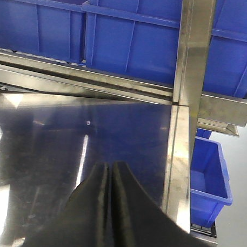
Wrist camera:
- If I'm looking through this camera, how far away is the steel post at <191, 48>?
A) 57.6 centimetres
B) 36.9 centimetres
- A)
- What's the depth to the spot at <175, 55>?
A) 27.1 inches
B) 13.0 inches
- A)
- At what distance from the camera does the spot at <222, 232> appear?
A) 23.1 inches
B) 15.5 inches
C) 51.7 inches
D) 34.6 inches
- C)
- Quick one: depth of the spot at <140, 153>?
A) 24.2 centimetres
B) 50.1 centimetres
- B)
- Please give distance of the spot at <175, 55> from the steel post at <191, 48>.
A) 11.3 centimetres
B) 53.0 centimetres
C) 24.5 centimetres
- A)
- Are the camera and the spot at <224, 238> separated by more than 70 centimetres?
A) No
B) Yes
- B)
